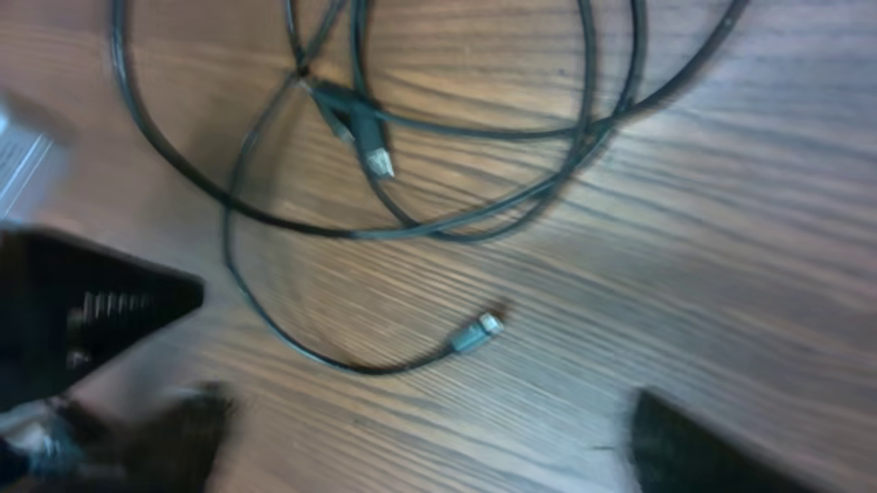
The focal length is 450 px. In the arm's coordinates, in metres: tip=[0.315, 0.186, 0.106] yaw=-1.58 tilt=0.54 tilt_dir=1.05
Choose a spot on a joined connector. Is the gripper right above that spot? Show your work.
Joined connector: pixel (485, 327)
Going straight down, the gripper lands at: (558, 284)
Error right in the picture ≈ -0.033 m
Error up in the picture ≈ -0.025 m
Picture right, in the arm's axes = (cos(yaw), sin(yaw)) = (cos(-1.58), sin(-1.58)) = (-0.009, -1.000)
Picture up, in the arm's axes = (-sin(yaw), cos(yaw)) = (1.000, -0.009)
Move = error right · picture right + error up · picture up = -0.033 · (-0.009, -1.000) + (-0.025) · (1.000, -0.009) = (-0.025, 0.033) m
New position = tip + move = (0.315, 0.186) + (-0.025, 0.033) = (0.290, 0.219) m
Distance to move = √((-0.025)² + 0.033²) = 0.041 m
Lined up (within 0.02 m)? 0.041 ≥ 0.02, so no
